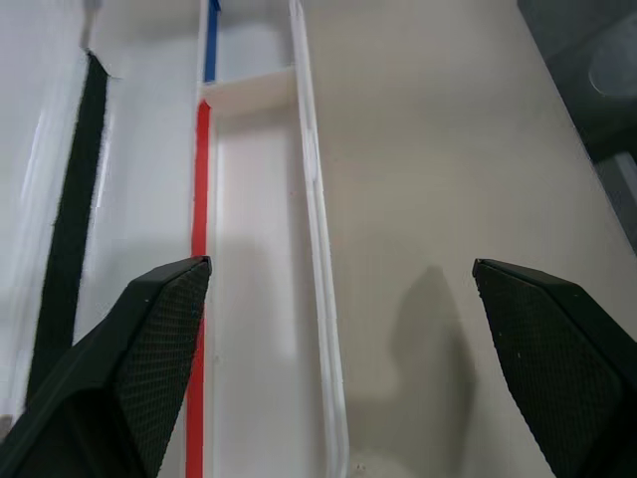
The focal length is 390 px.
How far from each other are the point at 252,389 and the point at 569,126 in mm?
133

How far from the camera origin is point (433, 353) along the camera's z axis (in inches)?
4.21

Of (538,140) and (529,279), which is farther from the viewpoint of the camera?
(538,140)

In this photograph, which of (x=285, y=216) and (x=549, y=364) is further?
(x=285, y=216)

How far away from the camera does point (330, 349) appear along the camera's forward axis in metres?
0.109

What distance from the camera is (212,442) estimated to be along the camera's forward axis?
0.356 feet

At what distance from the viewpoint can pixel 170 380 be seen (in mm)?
73

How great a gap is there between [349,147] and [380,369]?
0.239 ft

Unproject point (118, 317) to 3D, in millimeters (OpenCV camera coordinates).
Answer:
(-33, 13, 65)

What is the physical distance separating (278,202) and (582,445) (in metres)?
0.102

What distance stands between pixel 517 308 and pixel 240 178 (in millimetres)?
98

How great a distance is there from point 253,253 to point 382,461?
7.1 centimetres

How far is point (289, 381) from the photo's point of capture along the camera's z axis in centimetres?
11.1

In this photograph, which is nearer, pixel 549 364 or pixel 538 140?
pixel 549 364

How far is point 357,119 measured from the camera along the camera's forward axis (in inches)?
5.47

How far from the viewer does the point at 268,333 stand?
11.8 cm

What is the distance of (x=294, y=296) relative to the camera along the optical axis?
0.121m

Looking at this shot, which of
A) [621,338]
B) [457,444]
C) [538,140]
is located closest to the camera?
[621,338]

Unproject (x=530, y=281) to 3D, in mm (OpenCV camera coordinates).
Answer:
(43, 8, 79)

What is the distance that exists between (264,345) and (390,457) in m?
0.046

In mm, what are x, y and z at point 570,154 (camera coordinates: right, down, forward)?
(82, -28, 125)

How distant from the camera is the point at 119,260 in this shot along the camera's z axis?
0.417 ft

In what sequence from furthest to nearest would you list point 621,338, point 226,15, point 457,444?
1. point 226,15
2. point 457,444
3. point 621,338
